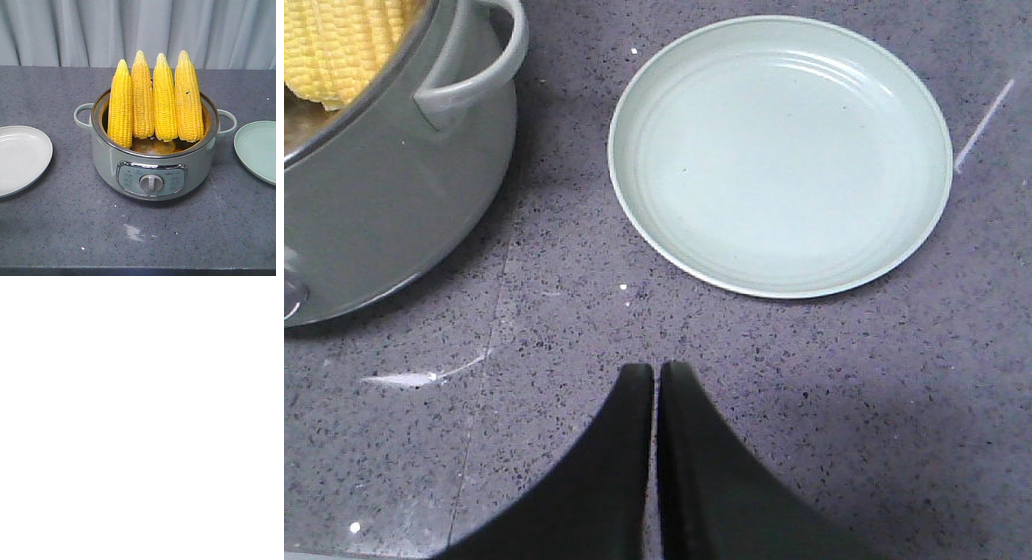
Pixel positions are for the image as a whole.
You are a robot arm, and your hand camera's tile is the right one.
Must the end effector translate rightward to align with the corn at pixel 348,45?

No.

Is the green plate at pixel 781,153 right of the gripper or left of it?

Right.

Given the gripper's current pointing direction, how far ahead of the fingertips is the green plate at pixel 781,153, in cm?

25.5 cm.

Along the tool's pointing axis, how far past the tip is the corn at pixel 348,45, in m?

0.185 m.

